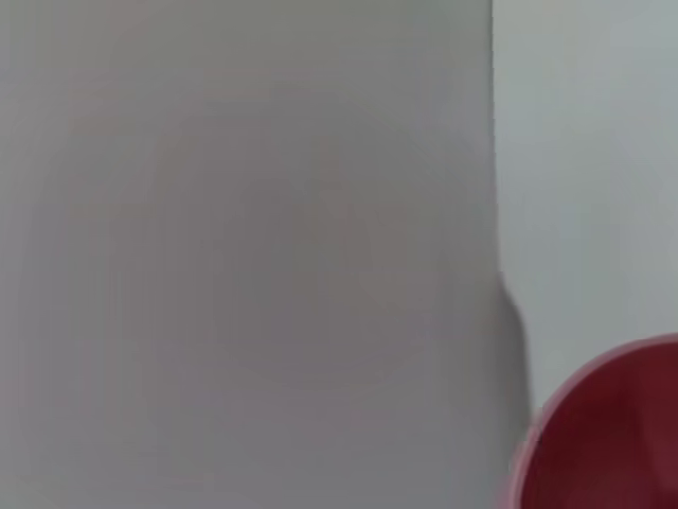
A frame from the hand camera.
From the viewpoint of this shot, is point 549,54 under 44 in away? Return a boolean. True
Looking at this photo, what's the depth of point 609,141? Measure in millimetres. 412 mm.
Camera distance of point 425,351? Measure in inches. I'd estimate 18.9 in.
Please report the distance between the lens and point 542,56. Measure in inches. Somewhere near 19.5 in.
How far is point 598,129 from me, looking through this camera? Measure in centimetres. The camera is 42.4 cm from point 598,129.
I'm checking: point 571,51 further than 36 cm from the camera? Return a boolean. True
